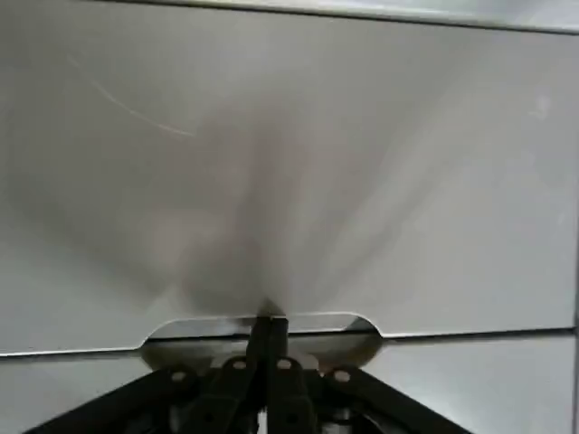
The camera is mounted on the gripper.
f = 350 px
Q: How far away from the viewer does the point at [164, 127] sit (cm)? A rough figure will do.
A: I'd estimate 15 centimeters.
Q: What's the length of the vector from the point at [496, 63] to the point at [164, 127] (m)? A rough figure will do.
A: That's roughly 0.15 meters.
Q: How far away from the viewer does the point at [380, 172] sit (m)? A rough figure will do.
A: About 0.16 meters from the camera.
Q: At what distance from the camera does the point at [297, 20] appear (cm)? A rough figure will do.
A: Around 15 centimeters.
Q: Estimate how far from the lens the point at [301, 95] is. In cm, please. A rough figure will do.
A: I'd estimate 15 centimeters.
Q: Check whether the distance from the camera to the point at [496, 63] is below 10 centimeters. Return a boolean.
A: false
